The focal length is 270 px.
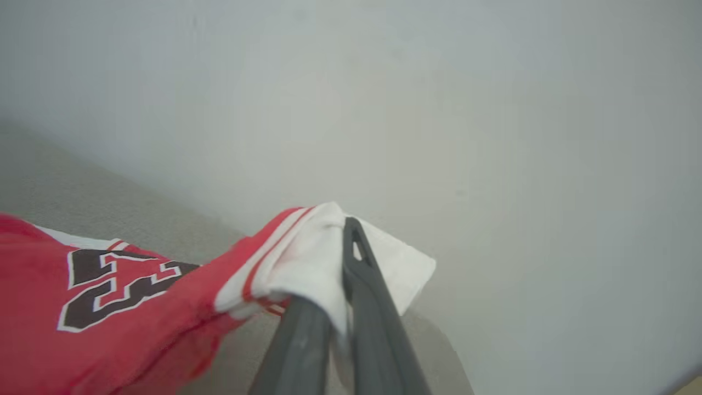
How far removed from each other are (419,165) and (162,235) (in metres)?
0.360

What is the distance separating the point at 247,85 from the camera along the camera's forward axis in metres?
0.421

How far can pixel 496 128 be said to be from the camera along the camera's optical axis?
1.334 ft

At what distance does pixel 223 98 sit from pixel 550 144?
517 mm

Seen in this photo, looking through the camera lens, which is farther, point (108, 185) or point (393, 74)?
point (393, 74)

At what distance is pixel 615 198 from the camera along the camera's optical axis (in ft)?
1.369

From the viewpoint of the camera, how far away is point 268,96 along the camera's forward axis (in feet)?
1.389

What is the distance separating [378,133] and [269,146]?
0.182 meters

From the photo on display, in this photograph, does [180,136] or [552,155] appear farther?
[180,136]

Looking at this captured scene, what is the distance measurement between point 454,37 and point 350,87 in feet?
0.537

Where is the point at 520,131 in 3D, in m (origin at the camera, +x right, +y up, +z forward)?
(0.260, 0.098, 0.404)

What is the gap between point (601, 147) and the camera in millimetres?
397

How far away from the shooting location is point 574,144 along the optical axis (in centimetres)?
40.0

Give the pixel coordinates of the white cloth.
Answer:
(318,258)

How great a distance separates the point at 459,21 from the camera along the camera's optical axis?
1.225ft

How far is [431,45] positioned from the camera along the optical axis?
0.386 metres

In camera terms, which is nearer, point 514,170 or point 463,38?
point 463,38

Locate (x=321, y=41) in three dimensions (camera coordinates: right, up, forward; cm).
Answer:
(-4.1, 23.0, 39.8)
